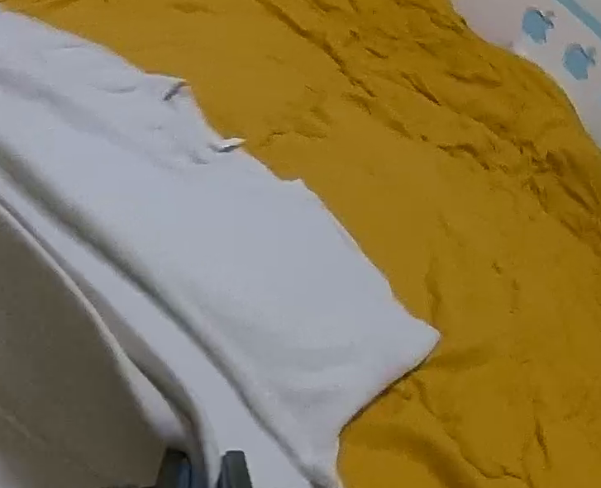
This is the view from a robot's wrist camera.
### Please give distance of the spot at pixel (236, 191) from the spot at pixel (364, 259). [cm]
I'd say 12.8 centimeters.

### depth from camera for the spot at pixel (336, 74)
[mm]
Its depth is about 1027 millimeters.

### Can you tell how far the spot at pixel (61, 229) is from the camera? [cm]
About 35.7 centimeters.

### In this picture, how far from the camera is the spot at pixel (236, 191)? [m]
Roughly 0.523 meters from the viewpoint.

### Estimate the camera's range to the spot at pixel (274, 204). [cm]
That's 54.0 centimeters.

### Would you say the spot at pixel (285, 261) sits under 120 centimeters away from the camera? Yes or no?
Yes.

